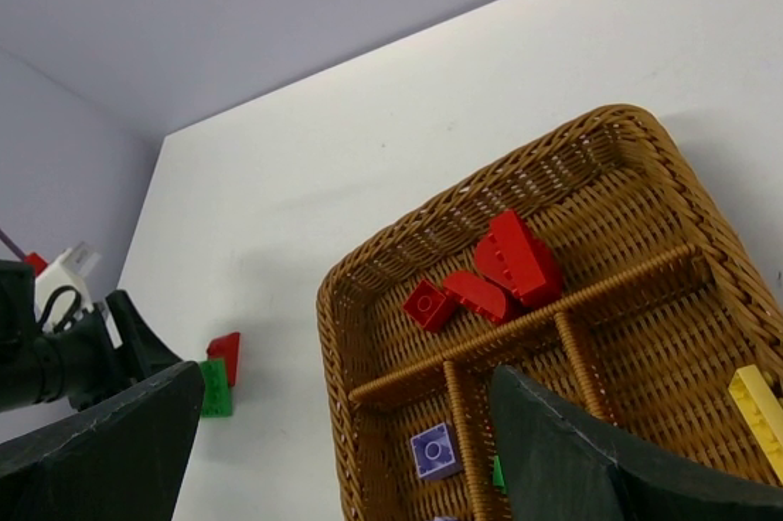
> What's the 3D distance the red lego at (426, 303) to the tray at (666, 309)?
17.4 centimeters
> Judging by the image, how wide do you think the red lego at (426, 303) is?
3.9 centimeters
> How far away does the tray at (666, 309) sit from the point where this was shot?
36.0 centimeters
